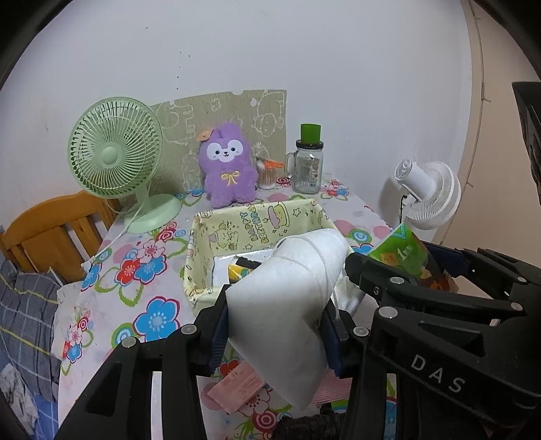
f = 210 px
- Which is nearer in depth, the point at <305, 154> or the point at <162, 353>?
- The point at <162, 353> is nearer.
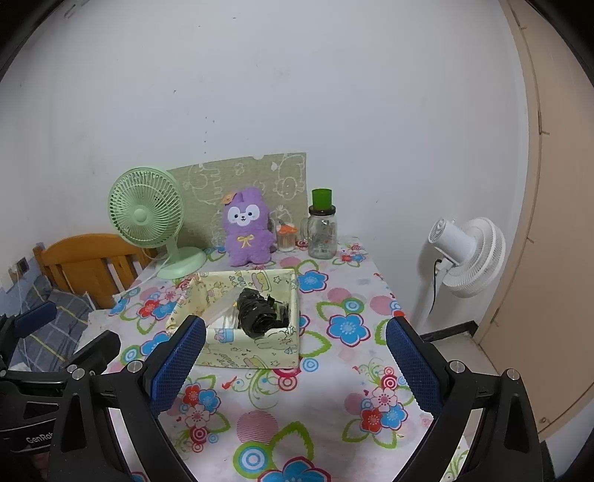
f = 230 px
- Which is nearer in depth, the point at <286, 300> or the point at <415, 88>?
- The point at <286, 300> is nearer.
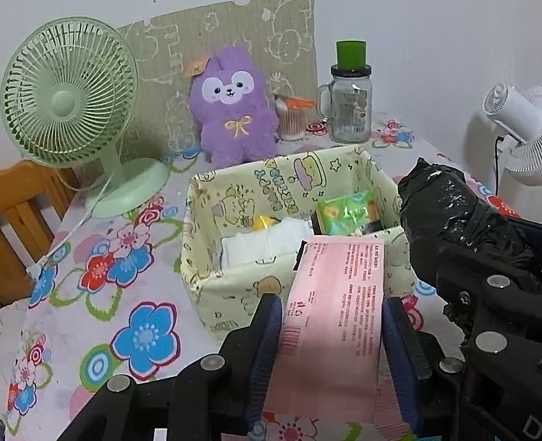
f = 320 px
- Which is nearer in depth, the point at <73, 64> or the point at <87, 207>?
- The point at <73, 64> is nearer.
